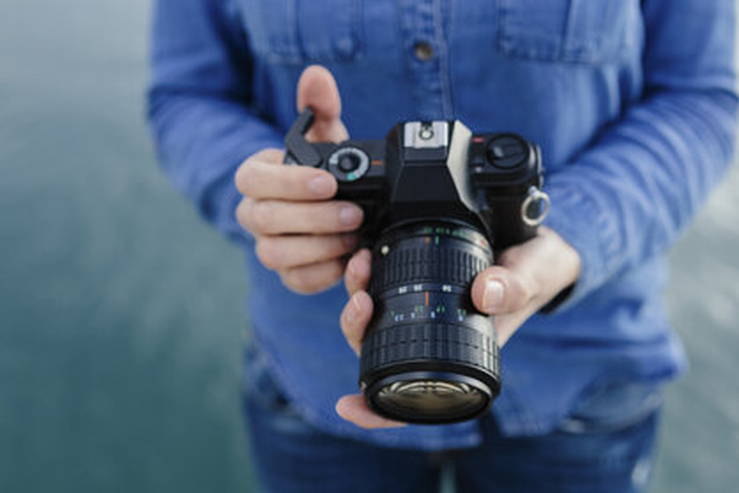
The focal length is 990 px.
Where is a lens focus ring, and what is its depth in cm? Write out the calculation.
Position in the image: (430, 345)
Edge pixels: (365, 345), (497, 347)
Apparent size = √((497 - 365)² + (347 - 345)²) = 132 px
Actual size ≈ 6.3 cm
Distance from the camera = focal length · actual size / apparent size = 990 · 6.3 / 132 = 47.2 cm
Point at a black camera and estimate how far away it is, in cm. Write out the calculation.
Position in the image: (430, 255)
Edge pixels: (426, 124), (434, 421)
Apparent size = √((434 - 426)² + (421 - 124)²) = 297 px
Actual size ≈ 15.4 cm
Distance from the camera = focal length · actual size / apparent size = 990 · 15.4 / 297 = 51.3 cm
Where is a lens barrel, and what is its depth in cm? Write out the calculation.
Position in the image: (428, 326)
Edge pixels: (428, 221), (430, 423)
Apparent size = √((430 - 428)² + (423 - 221)²) = 202 px
Actual size ≈ 9.8 cm
Distance from the camera = focal length · actual size / apparent size = 990 · 9.8 / 202 = 48.0 cm
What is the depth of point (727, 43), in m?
0.63
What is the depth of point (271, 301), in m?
0.67
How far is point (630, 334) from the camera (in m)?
0.65
